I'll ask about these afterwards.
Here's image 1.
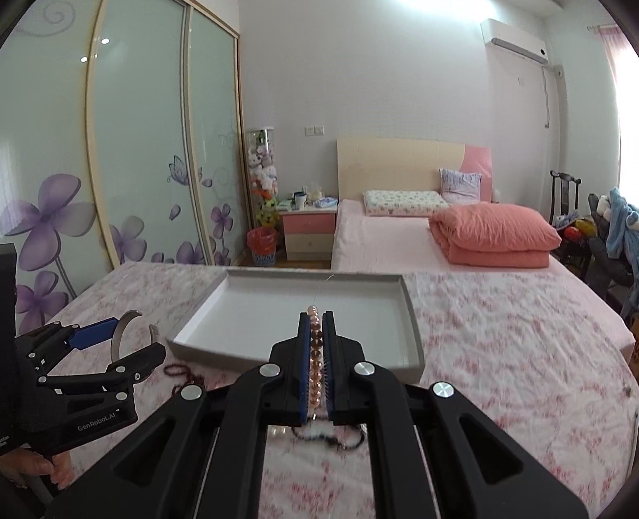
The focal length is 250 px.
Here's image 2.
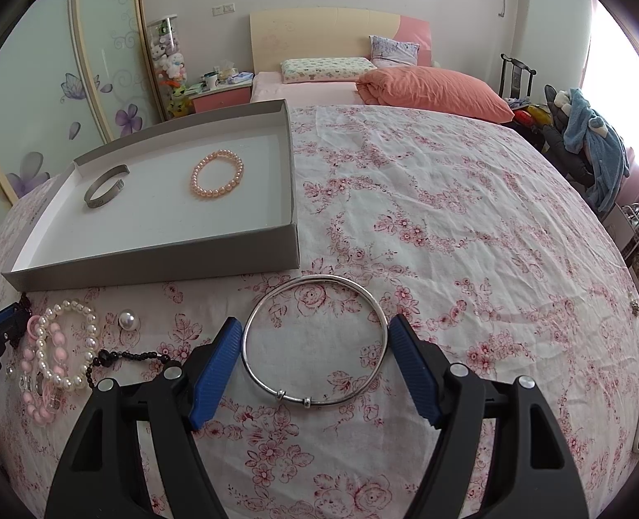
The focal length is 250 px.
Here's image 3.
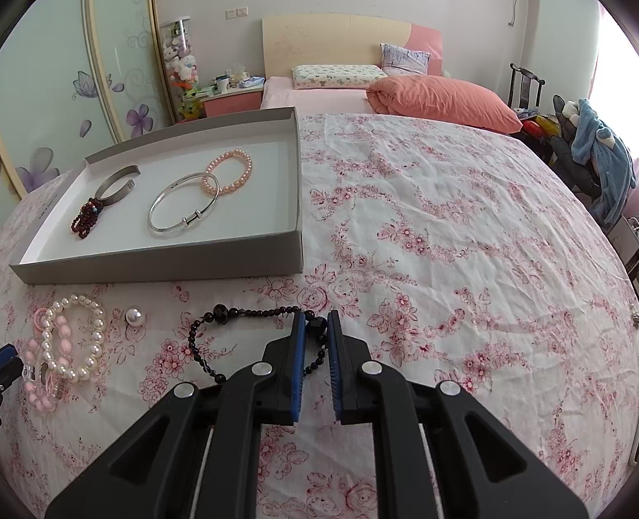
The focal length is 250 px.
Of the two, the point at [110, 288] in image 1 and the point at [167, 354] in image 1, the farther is the point at [110, 288] in image 1.
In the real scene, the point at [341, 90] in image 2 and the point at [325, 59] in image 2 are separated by 0.524 m, point to point.
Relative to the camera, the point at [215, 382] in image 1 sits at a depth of 0.263 m.
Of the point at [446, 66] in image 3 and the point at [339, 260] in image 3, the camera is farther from the point at [446, 66] in image 3.
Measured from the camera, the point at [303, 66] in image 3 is 1.456 m away.
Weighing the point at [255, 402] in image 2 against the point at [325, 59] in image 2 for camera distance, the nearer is the point at [255, 402] in image 2.
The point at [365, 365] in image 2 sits 0.109 m from the camera.
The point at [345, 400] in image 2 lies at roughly 0.100 m from the camera.
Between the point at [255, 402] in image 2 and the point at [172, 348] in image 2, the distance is 0.053 m.
